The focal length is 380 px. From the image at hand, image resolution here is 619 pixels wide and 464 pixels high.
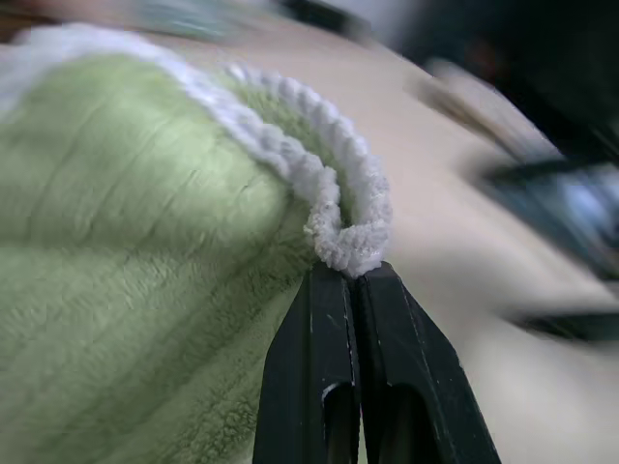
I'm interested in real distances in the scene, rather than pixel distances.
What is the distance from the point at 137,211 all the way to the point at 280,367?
2.15 inches

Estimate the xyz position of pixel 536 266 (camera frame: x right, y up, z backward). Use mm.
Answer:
(209, -30, -348)

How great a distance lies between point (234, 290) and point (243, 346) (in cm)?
1.4

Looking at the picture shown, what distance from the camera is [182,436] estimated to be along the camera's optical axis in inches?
3.32

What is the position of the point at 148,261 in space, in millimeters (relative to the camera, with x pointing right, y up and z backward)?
(-40, -7, -95)

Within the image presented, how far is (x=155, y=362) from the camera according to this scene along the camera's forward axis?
0.092 meters

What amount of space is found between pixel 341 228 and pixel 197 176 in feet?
0.124

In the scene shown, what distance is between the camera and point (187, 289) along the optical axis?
9.6cm

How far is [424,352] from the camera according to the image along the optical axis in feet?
0.210

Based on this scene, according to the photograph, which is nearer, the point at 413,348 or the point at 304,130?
the point at 413,348

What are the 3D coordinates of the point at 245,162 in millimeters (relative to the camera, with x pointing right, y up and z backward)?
(-17, 18, -99)

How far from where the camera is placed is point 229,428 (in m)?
0.082

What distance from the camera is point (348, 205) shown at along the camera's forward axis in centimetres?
9.2

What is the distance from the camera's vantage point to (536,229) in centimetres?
39.8

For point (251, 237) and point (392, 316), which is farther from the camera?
point (251, 237)

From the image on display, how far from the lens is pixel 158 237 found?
94 mm

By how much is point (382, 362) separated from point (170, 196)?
0.062 metres

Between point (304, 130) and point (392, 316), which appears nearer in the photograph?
point (392, 316)

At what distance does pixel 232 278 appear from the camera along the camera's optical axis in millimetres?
96

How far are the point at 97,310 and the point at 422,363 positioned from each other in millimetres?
77

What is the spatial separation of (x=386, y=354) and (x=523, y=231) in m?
0.388
